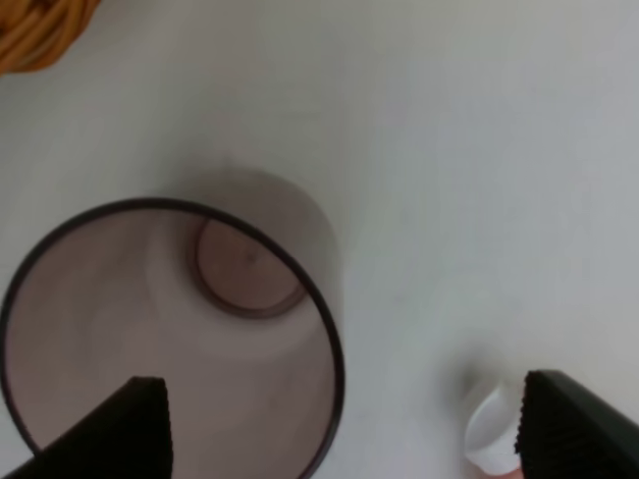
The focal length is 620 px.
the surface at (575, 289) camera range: 19.9 centimetres
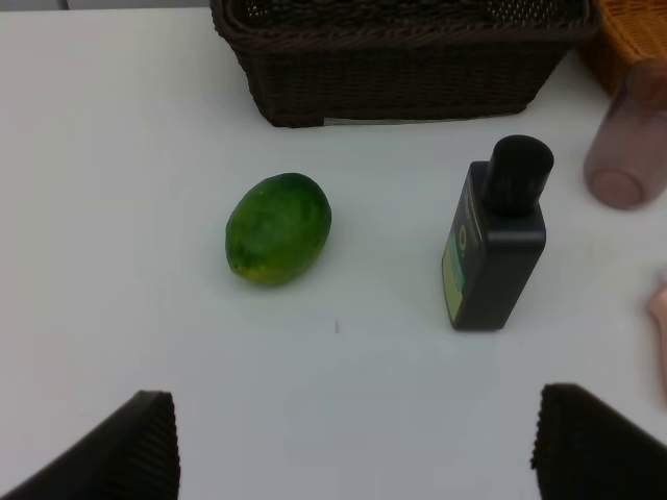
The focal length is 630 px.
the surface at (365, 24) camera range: 56.7 centimetres
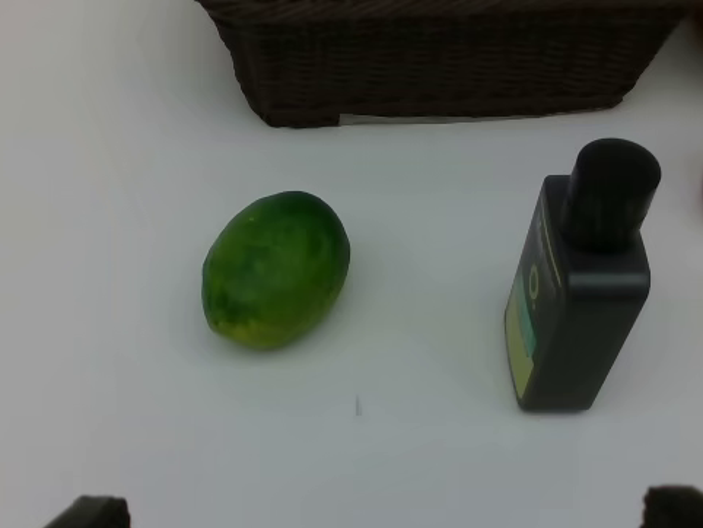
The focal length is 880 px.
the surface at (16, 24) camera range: 58.0 centimetres
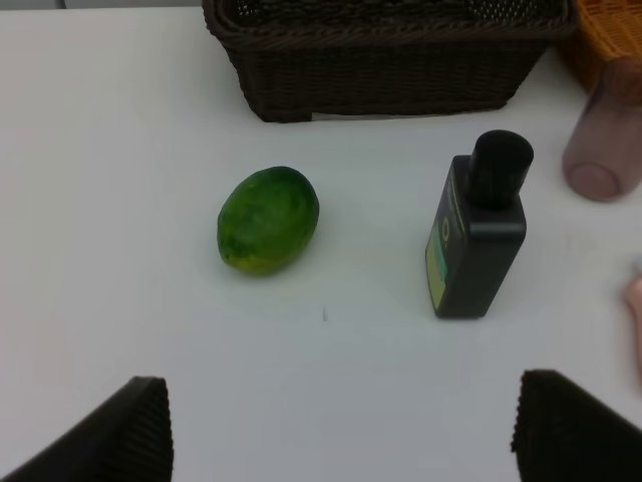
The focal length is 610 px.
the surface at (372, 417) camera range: 38.6 centimetres
